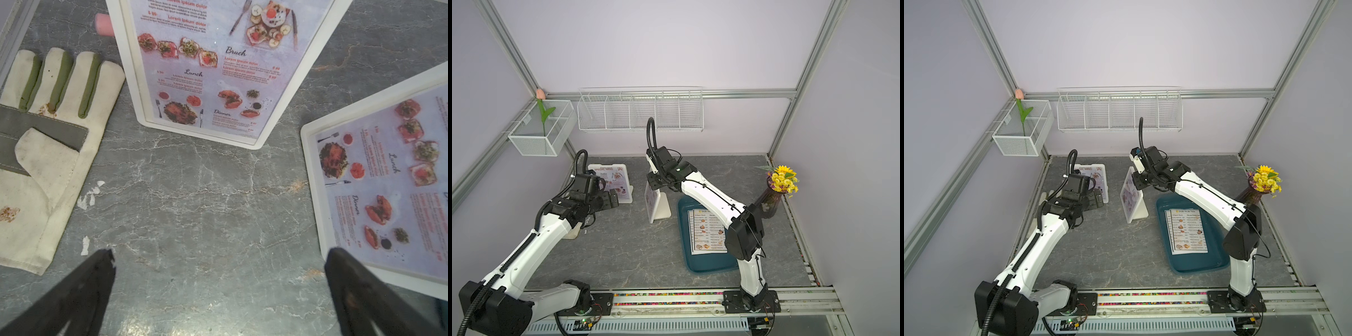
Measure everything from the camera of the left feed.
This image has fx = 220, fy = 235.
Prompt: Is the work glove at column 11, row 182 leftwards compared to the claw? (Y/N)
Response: Y.

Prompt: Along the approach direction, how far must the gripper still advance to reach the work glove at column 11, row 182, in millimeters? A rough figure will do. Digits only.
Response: 153

